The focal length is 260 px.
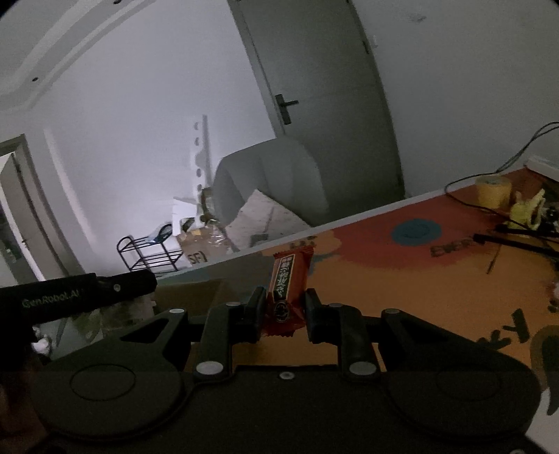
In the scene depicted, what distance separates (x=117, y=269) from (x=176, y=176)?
1.286 meters

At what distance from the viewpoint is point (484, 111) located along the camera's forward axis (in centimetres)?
70.2

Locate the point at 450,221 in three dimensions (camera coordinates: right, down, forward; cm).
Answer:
(29.4, -1.6, 40.6)

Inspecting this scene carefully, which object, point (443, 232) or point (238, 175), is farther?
point (238, 175)

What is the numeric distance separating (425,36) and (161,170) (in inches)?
78.33

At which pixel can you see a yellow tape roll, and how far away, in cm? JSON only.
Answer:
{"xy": [493, 190], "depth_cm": 35.8}

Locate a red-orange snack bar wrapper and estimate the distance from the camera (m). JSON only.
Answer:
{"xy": [287, 286], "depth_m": 0.127}

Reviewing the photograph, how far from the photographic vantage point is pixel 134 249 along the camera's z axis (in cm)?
214.8

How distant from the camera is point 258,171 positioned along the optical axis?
1093 mm

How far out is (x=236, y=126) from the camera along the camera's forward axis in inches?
69.27

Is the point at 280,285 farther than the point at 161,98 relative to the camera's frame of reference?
No

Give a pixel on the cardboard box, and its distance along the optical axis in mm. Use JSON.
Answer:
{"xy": [196, 293], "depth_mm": 303}

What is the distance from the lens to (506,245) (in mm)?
290

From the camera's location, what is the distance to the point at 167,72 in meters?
1.563

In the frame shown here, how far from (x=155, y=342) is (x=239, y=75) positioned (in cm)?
194.0

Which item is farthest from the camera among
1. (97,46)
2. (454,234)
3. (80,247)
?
(80,247)

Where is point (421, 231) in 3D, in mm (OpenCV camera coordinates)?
(234, 1, 415)

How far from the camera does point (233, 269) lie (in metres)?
0.513

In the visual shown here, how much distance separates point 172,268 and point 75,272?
3.984 ft

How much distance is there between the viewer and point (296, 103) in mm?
1694
